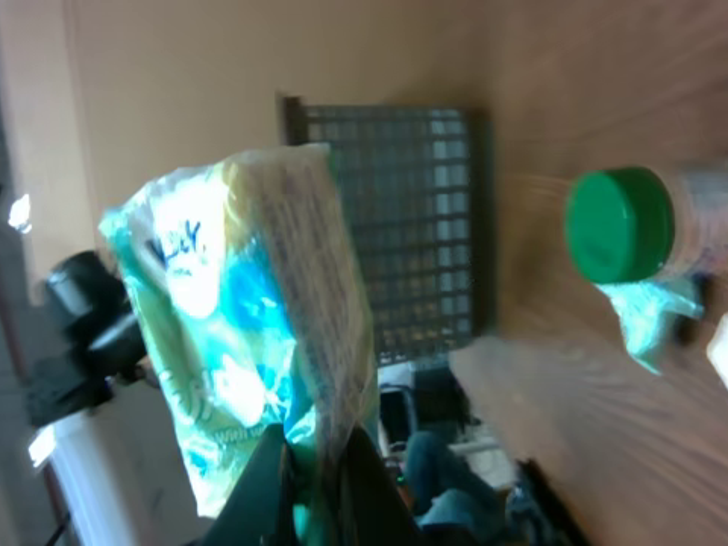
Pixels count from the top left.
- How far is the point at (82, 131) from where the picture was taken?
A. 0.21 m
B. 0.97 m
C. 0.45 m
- B
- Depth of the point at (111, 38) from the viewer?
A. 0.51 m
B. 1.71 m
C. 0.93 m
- C
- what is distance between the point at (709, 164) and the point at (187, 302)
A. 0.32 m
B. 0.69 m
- A
